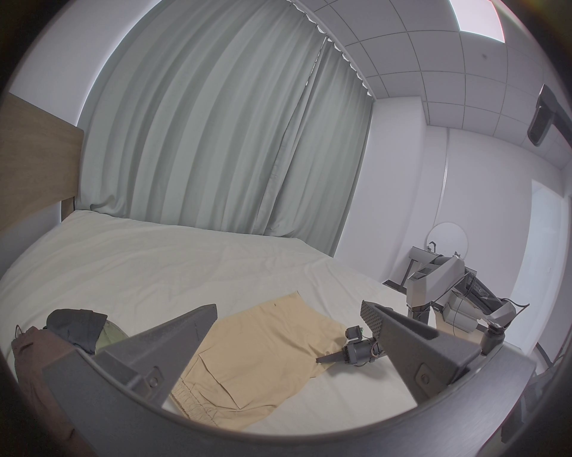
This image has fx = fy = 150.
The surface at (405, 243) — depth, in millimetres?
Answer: Close to 2029 mm.
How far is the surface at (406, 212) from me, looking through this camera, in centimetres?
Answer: 176.3 cm from the camera.
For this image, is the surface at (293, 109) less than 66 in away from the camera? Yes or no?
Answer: yes
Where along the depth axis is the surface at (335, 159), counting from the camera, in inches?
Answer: The camera is 68.1 in from the surface at (335, 159).
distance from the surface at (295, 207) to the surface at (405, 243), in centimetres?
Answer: About 186.0 cm, straight-line.
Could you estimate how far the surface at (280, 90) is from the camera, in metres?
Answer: Around 1.057 m.
